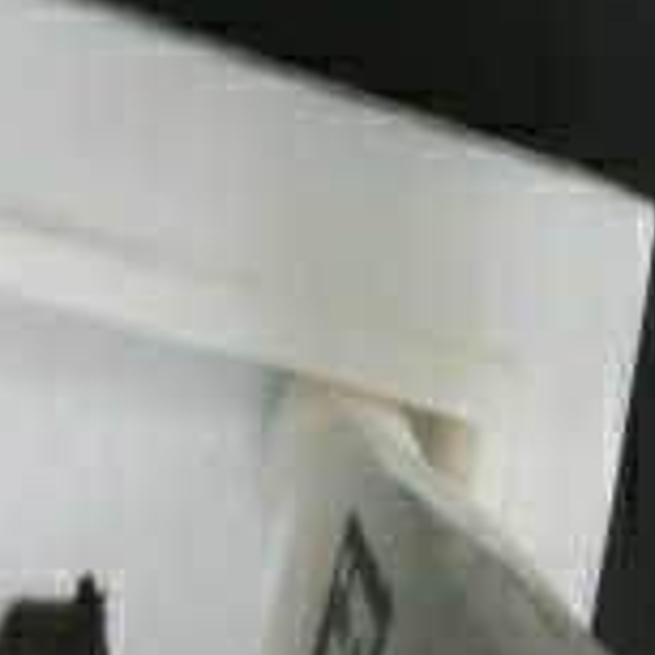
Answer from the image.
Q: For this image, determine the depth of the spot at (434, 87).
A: About 13.9 cm
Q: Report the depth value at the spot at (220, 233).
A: About 11.0 cm
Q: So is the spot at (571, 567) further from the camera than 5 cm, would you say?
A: Yes
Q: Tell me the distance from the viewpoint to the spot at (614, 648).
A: About 16.5 cm
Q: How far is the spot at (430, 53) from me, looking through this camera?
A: About 13.7 cm
